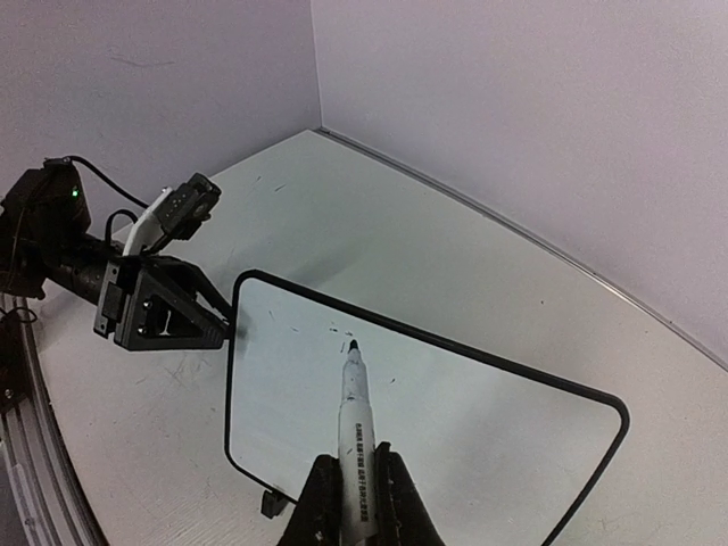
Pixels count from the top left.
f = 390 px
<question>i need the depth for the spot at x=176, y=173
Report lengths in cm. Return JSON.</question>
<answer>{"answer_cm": 72.0}</answer>
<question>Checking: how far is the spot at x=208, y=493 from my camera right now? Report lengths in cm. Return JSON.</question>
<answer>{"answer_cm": 35.0}</answer>
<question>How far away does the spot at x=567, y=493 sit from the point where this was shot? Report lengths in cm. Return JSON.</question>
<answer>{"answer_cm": 21.7}</answer>
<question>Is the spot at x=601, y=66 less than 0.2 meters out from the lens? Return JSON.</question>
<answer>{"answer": false}</answer>
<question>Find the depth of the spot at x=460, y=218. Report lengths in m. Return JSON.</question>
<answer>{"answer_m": 0.624}</answer>
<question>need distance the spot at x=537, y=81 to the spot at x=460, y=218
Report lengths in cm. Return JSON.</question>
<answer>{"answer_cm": 25.5}</answer>
